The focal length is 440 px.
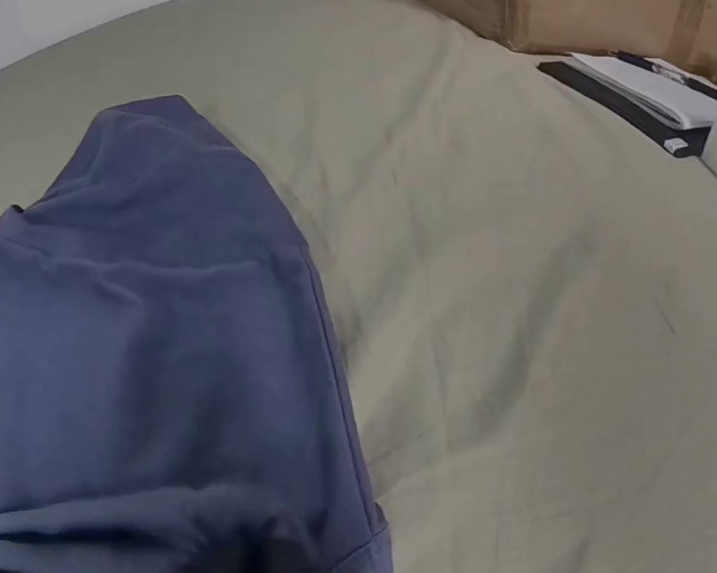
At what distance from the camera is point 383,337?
18.6 cm

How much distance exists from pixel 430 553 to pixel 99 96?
0.492 m

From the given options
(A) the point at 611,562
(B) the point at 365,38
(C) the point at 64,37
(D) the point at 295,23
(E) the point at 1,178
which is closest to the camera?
(A) the point at 611,562

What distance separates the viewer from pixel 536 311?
0.645ft

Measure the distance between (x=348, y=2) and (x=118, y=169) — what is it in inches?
18.38

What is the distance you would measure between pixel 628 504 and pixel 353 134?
25.7 cm

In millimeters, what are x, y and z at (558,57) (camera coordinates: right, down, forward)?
(219, -242, 412)

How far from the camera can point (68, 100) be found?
15.94 inches

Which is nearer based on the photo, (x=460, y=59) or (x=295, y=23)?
(x=460, y=59)

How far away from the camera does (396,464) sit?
151 mm

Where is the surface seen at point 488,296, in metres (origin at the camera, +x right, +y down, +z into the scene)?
(0.060, 0.003, 0.201)

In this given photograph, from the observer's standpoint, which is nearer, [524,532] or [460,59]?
[524,532]

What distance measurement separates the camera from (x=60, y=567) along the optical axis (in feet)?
0.352

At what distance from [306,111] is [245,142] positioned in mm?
55

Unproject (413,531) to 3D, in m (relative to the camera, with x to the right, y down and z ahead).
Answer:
(0.022, 0.081, 0.136)

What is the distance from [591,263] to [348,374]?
14.2cm

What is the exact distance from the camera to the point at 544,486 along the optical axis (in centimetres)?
14.6

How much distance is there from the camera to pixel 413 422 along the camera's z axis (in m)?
0.162

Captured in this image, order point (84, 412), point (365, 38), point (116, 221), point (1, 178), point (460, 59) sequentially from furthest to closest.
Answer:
1. point (365, 38)
2. point (460, 59)
3. point (1, 178)
4. point (116, 221)
5. point (84, 412)

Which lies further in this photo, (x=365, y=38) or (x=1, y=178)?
(x=365, y=38)

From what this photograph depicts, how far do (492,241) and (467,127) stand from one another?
4.48 inches

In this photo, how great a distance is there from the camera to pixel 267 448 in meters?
0.148

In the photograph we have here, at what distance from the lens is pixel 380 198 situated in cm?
24.5
